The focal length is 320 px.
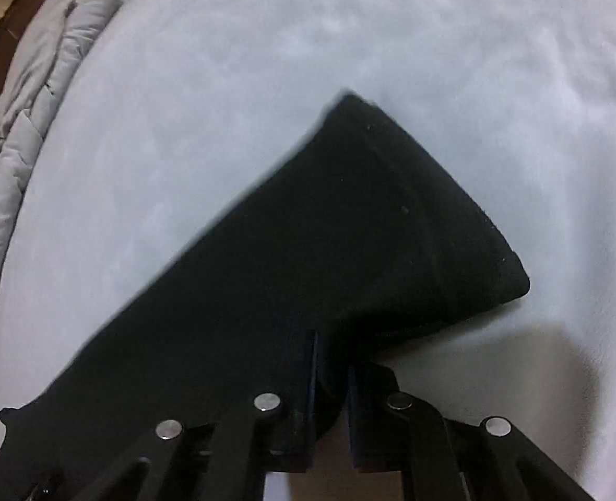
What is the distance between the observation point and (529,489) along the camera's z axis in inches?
1.66

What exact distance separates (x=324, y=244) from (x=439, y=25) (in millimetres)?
147

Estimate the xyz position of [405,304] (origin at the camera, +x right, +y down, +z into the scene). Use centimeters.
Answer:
(3.5, 1.9, 11.0)

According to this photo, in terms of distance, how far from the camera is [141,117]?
29.2 cm

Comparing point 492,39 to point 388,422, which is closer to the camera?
point 388,422

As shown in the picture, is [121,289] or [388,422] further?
[121,289]

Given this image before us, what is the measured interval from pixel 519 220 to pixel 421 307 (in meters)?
0.05

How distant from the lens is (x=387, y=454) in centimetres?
6.2

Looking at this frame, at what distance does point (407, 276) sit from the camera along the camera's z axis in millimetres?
112

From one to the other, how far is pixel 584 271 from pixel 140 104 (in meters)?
0.41

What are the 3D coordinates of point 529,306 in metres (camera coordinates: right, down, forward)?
(0.078, 0.020, 0.093)

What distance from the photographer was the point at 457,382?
0.323 feet

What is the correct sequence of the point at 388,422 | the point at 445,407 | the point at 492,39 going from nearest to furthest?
the point at 388,422
the point at 445,407
the point at 492,39

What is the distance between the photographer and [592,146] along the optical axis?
0.09 metres

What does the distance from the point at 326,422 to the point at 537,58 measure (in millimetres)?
200

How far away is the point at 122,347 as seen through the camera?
176 mm

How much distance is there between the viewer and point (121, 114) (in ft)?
1.13

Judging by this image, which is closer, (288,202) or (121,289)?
(288,202)

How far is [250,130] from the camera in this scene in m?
0.19

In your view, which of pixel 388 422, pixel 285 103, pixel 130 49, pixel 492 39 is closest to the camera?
pixel 388 422

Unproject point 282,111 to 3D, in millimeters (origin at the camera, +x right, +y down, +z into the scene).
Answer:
(-16, -83, 179)

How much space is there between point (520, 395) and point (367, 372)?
0.189ft
